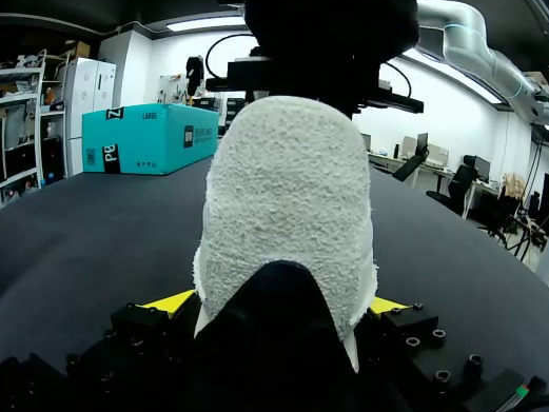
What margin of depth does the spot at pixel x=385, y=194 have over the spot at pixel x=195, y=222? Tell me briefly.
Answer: 24.1 cm.
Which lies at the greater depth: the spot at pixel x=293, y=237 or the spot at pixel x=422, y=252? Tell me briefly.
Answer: It's the spot at pixel x=422, y=252.
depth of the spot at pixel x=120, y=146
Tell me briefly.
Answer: Around 40.7 cm.
